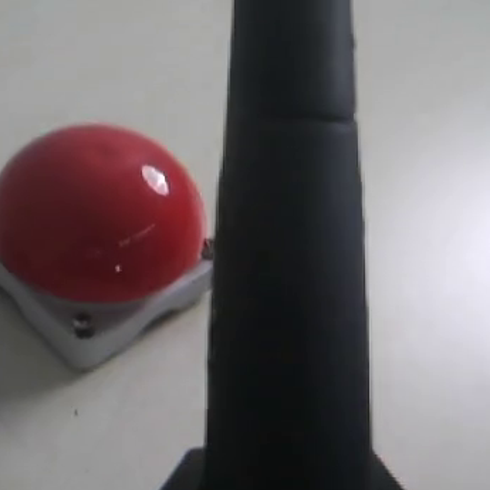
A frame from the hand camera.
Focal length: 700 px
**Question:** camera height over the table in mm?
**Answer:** 273 millimetres.

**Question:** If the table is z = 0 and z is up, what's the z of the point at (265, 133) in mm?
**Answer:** 221 millimetres.

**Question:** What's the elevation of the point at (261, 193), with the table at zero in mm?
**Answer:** 217 millimetres.

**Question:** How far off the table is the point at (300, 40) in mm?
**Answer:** 227 millimetres.

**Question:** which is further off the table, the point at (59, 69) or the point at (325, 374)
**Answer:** The point at (325, 374).

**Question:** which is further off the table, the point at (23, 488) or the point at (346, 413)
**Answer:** The point at (346, 413).

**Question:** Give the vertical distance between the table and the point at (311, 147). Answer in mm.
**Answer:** 222 millimetres.

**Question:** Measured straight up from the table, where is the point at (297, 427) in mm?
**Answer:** 207 millimetres.

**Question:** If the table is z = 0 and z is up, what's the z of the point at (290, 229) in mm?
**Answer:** 217 millimetres.

